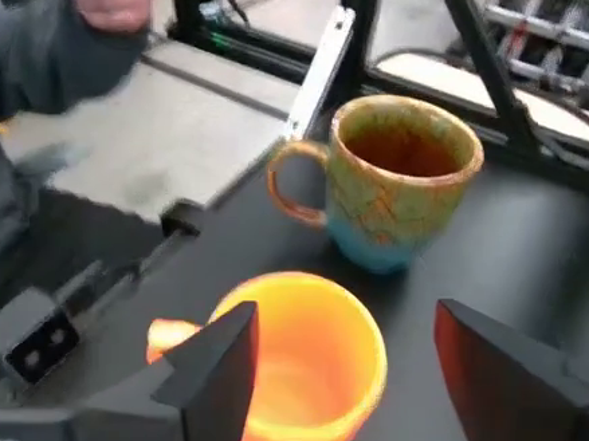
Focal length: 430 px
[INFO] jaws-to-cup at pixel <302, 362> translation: left by 0.012 m / down by 0.113 m / forward by 0.135 m
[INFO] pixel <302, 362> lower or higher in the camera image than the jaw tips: lower
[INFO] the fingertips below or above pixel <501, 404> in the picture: above
